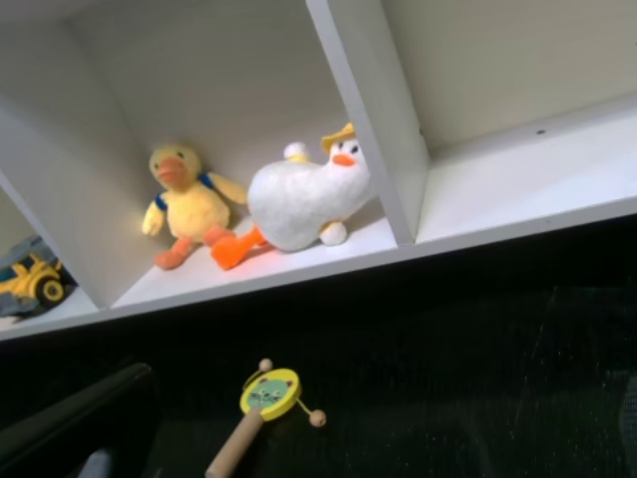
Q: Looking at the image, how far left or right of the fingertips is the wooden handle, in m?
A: Left by 0.097 m
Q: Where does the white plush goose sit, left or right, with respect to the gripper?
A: Left
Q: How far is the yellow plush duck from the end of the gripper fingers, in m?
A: 0.415 m
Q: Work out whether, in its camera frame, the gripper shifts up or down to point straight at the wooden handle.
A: Down
